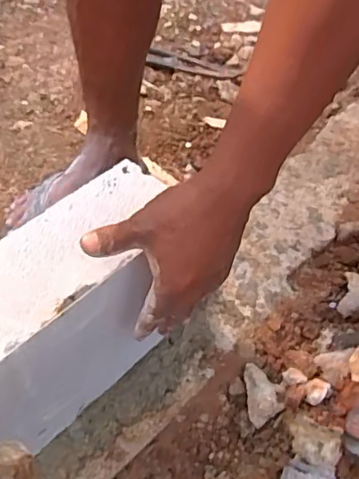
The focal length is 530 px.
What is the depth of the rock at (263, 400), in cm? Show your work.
Endpoints: (251, 362), (259, 429)
Actual size ≈ 7.4 cm
Size in pixels = √((259 - 251)² + (429 - 362)²) = 67 px
Depth = focal length · actual size / size in pixels = 530 · 7.4 / 67 = 58.5 cm
